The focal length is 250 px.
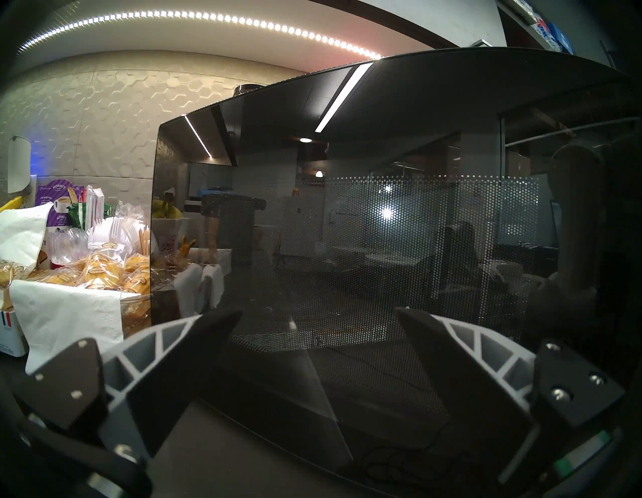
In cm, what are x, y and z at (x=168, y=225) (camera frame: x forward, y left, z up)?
(24.6, 15.9, 2.4)

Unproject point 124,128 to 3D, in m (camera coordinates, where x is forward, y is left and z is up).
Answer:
(0.540, 0.503, 0.307)

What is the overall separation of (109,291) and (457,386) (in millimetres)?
327

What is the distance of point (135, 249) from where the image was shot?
42.3 centimetres

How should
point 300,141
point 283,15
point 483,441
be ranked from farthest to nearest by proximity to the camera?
point 283,15, point 300,141, point 483,441

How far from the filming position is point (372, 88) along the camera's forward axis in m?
0.146

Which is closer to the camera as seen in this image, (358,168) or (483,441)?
(483,441)

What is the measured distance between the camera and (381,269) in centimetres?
15.5

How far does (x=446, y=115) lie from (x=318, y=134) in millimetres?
84

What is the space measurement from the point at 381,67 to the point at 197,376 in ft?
0.618

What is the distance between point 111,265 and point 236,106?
0.919 feet

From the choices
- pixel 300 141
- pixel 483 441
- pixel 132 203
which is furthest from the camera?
pixel 132 203

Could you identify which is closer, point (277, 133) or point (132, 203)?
point (277, 133)

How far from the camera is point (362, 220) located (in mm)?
160

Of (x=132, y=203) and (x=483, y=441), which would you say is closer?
(x=483, y=441)

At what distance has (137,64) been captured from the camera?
525 mm

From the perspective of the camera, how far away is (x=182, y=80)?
1.883ft

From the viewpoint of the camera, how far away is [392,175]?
150mm

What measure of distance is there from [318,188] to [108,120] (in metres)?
0.711

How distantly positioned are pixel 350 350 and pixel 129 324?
255 mm

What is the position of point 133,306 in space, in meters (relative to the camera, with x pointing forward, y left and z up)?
(0.258, 0.217, -0.068)

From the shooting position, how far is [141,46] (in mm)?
502

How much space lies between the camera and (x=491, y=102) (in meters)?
0.113
